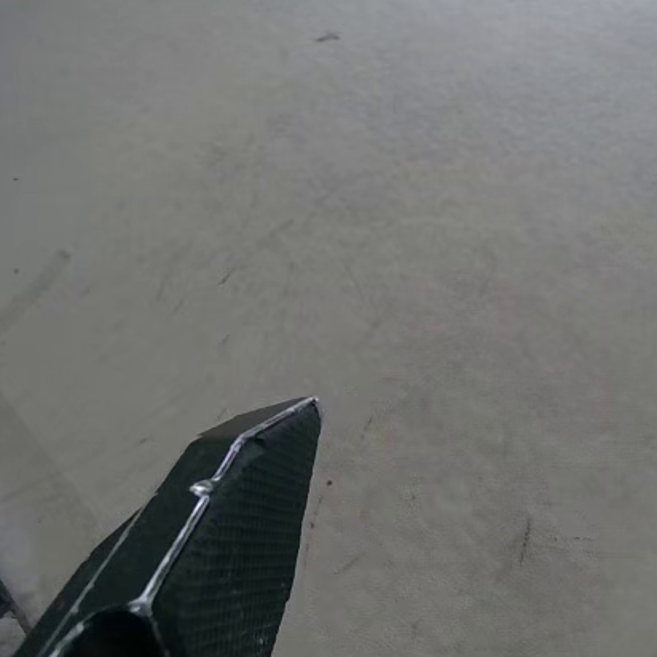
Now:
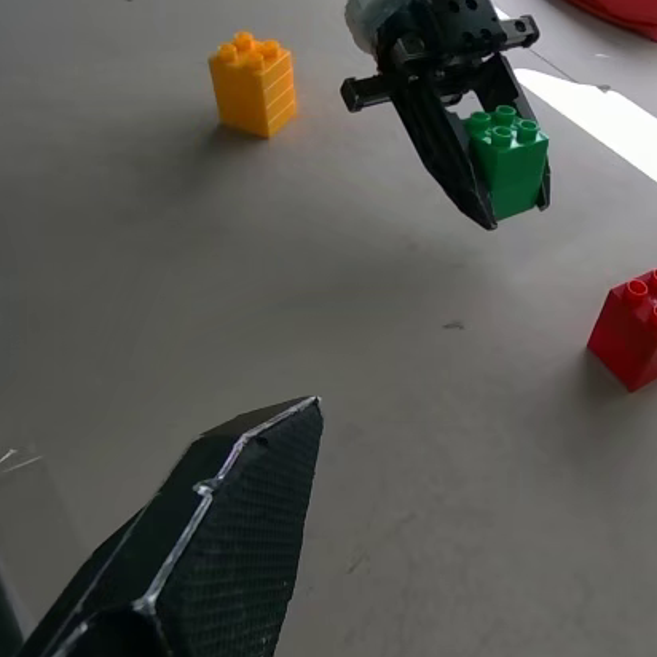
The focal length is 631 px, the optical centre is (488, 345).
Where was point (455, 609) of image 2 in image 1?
[334, 307]
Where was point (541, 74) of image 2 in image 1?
out of view
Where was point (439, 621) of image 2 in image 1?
[316, 320]
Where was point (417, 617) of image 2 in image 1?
[292, 320]
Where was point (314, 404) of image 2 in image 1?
on the gripper
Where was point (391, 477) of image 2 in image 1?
[259, 200]
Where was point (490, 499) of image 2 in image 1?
[371, 203]
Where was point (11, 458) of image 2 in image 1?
out of view
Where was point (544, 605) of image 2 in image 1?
[435, 289]
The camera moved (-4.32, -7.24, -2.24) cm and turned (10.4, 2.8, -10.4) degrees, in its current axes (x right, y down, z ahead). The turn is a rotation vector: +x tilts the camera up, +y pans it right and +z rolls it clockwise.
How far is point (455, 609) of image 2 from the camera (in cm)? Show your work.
Same point in image 1: (334, 307)
Lens distortion: small
Without the rotation = (334, 307) rotated by (-10.4, -2.8, 10.4) degrees = (300, 391)
Parallax in y = 391 - 609 = -218 px
Pixels from centre = 391 - 345 = 46 px
Depth = (focal length · move down - pixels from centre · move ahead) / parallax = (631 · (-7.24) - 46 · (-2.24)) / (-218) = (-4568.44 - (-103.04)) / (-218) = -4465.4 / (-218) = 20.5 cm
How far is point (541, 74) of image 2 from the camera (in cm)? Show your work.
Same point in image 1: out of view, so can't triangulate
Depth by eye ≈ 45.1 cm
